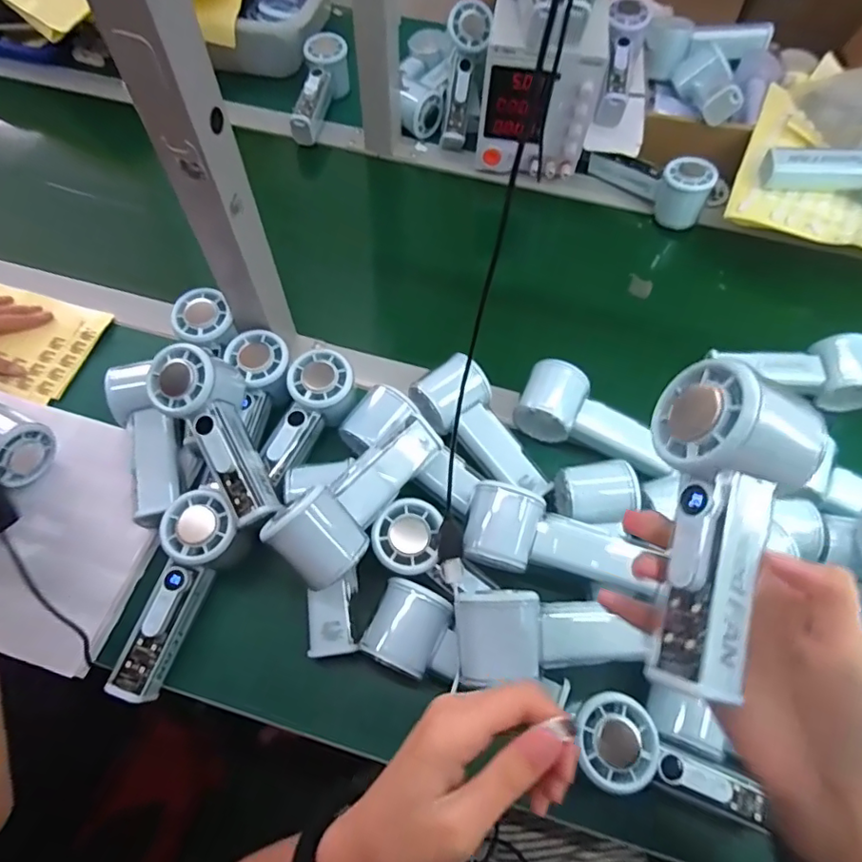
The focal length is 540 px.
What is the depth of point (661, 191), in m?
0.620
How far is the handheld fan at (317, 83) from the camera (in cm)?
72.1
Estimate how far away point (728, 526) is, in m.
0.224
